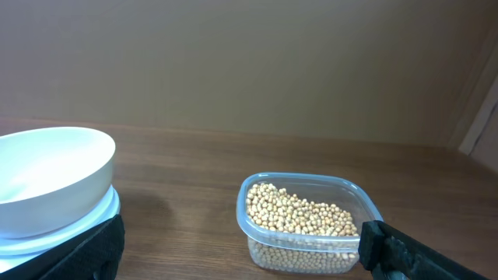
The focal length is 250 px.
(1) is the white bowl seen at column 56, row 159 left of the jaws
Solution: Yep.
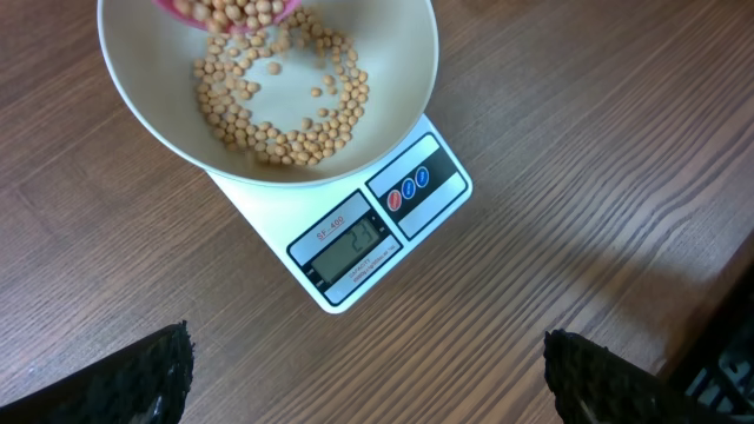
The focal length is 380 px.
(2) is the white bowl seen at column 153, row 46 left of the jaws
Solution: Yep.
